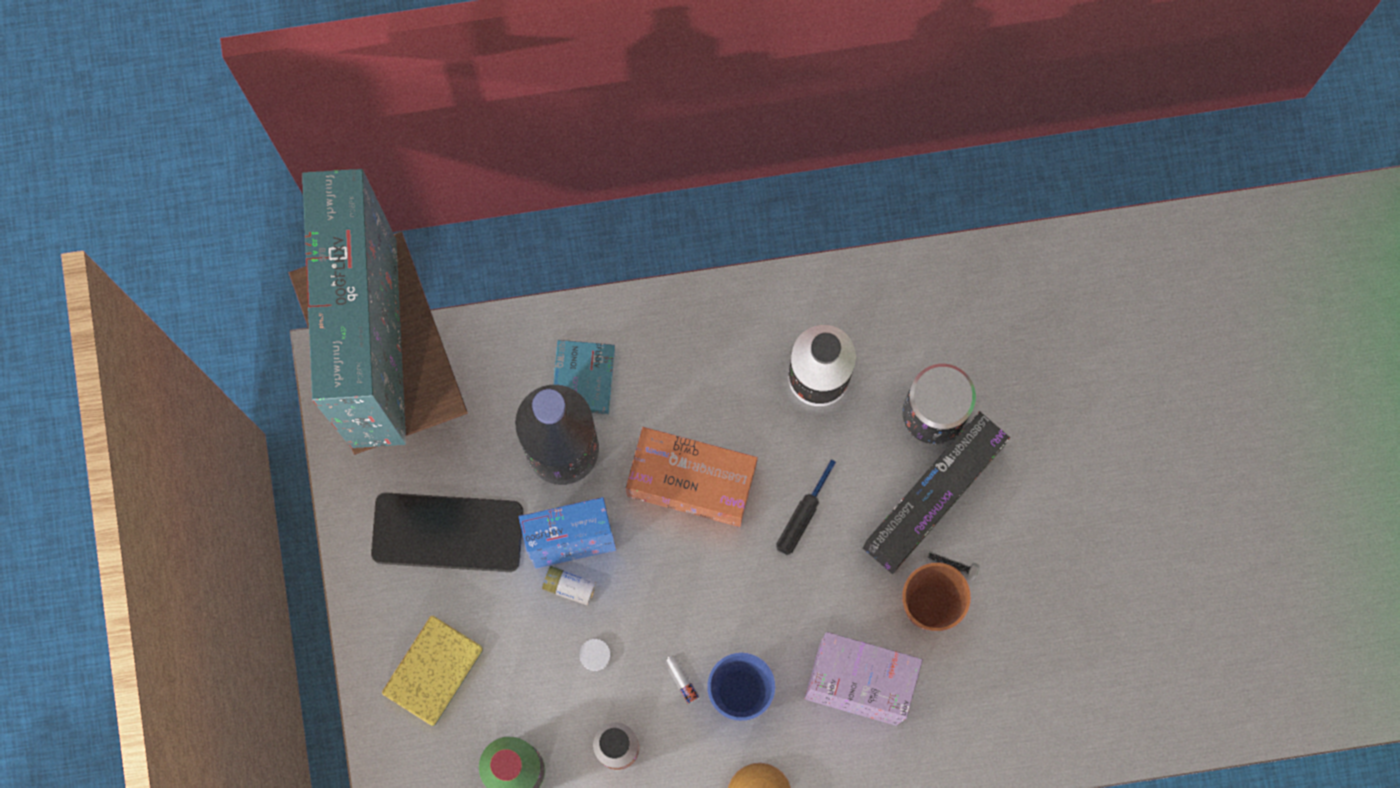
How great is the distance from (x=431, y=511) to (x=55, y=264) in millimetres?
993

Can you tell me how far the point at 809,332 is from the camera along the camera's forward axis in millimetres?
3074

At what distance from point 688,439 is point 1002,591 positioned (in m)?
0.362

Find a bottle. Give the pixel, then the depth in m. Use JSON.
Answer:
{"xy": [821, 365], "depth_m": 3.046}

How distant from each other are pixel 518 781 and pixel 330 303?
0.586 metres

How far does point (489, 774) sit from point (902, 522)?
483 mm

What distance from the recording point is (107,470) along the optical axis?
8.941 ft

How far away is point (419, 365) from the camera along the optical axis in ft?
9.683

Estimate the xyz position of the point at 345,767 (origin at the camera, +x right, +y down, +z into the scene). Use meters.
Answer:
(-0.442, 0.466, 3.850)

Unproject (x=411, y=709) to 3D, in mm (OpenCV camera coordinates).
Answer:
(-291, 319, 3117)

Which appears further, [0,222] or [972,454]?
[0,222]

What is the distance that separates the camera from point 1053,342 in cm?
320.7

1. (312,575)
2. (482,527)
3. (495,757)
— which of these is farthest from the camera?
(312,575)

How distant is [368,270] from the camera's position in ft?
8.751

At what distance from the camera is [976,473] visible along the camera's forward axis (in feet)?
10.179

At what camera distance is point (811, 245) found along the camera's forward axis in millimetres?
3952

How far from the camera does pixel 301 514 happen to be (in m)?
3.899

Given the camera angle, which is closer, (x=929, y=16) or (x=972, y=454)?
(x=972, y=454)
